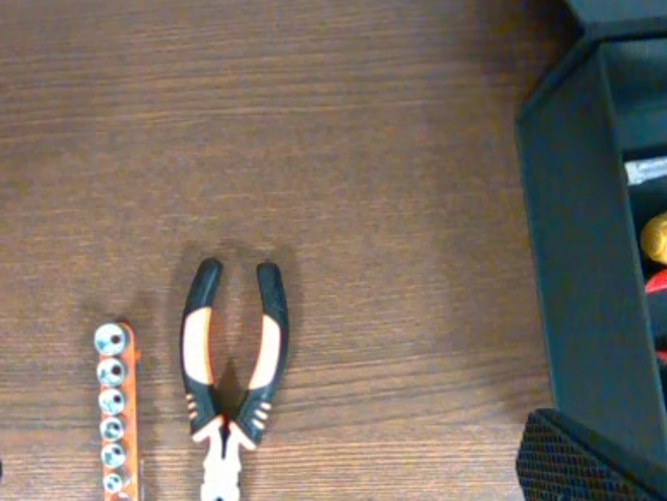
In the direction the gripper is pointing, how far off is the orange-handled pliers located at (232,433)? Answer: 132 mm
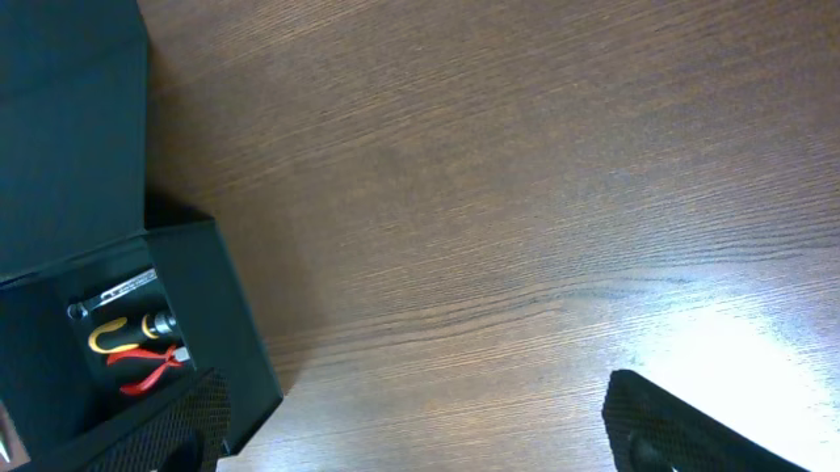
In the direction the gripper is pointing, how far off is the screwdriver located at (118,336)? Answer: 237 mm
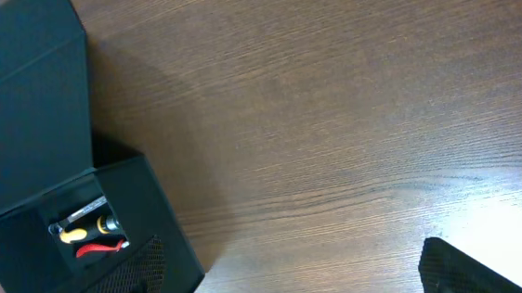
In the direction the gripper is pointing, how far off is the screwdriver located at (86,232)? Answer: 240 mm
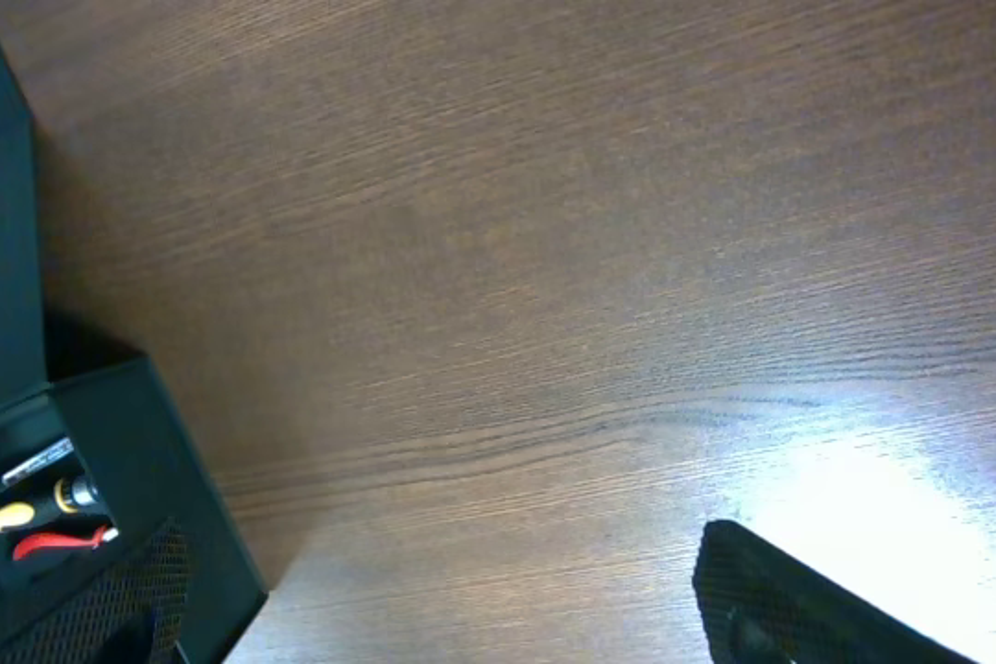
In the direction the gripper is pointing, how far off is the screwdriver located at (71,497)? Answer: 234 mm
